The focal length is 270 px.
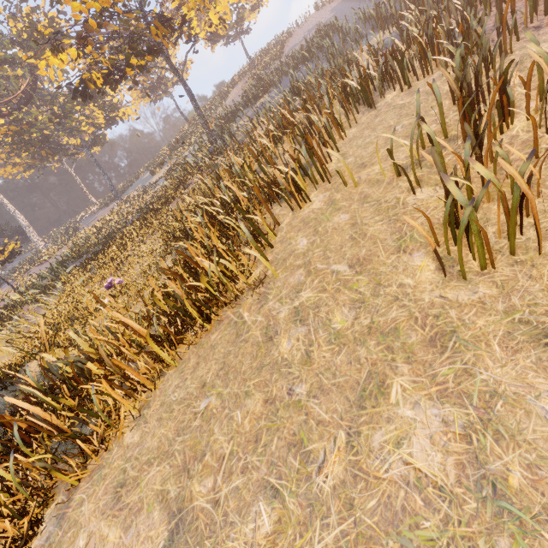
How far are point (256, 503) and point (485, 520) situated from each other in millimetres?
1837

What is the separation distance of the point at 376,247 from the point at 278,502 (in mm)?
3357

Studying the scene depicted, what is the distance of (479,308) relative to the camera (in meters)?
2.72

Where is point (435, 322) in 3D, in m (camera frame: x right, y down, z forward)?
(1.69, 0.51, 2.87)

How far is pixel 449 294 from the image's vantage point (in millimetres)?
2986

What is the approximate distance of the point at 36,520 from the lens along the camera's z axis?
3.70 meters

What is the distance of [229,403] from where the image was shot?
12.0 ft

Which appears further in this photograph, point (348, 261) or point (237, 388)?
point (348, 261)

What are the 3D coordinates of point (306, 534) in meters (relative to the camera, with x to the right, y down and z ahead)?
(0.26, 2.12, 2.23)

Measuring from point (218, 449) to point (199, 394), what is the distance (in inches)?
39.6

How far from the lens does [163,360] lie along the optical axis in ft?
16.6

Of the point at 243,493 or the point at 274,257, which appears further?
the point at 274,257

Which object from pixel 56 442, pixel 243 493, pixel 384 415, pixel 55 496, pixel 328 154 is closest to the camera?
pixel 384 415

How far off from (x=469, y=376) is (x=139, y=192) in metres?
36.0

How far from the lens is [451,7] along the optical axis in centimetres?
719

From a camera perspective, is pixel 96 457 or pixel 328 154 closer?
pixel 96 457

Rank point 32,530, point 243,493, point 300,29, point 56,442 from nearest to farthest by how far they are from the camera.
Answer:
point 243,493 → point 32,530 → point 56,442 → point 300,29

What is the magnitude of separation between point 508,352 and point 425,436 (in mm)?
1009

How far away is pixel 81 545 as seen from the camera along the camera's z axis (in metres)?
3.24

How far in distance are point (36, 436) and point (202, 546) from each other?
14.4ft

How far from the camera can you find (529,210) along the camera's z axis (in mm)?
3152

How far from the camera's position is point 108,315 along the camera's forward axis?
9305 mm

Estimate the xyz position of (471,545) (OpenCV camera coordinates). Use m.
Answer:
(1.25, 1.73, 1.74)
